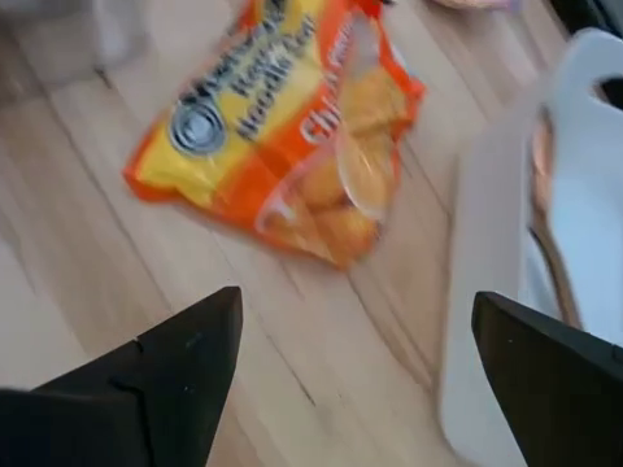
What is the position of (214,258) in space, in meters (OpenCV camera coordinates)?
(-0.043, 0.011, 0.188)

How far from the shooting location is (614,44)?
181 millimetres

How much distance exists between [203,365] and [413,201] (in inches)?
6.75

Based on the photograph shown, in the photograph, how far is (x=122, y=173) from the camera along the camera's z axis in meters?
0.17

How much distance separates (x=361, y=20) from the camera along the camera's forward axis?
191mm

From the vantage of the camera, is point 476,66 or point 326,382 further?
point 476,66

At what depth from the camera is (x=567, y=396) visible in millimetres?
71

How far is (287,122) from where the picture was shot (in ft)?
0.56

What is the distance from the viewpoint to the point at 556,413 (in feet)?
0.24

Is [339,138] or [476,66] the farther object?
[476,66]

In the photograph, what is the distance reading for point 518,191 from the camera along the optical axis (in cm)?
18.0

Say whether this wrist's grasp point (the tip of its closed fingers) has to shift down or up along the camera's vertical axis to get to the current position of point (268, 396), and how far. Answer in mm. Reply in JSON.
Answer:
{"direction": "down", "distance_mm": 52}

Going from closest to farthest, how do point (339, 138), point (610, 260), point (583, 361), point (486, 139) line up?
1. point (583, 361)
2. point (339, 138)
3. point (486, 139)
4. point (610, 260)

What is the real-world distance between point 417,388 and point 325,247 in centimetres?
8.8

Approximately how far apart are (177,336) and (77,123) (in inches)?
5.75

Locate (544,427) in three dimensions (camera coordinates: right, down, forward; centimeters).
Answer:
(4.4, 3.6, 7.7)

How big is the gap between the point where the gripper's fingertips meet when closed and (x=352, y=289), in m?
0.10

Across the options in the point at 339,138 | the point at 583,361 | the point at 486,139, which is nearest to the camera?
the point at 583,361

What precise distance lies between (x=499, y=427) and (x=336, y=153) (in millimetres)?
131

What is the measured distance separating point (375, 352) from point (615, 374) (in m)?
0.15

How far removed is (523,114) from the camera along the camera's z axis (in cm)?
18.9

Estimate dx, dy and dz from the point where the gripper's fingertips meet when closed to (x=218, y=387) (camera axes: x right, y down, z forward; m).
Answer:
(-0.032, 0.013, -0.020)

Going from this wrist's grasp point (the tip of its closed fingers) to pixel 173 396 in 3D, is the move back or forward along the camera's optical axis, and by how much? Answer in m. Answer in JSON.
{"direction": "back", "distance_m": 0.040}

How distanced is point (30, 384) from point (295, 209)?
0.393 feet

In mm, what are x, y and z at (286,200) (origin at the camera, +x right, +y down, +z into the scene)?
(-10, -14, 176)

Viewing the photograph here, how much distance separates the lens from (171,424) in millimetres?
69
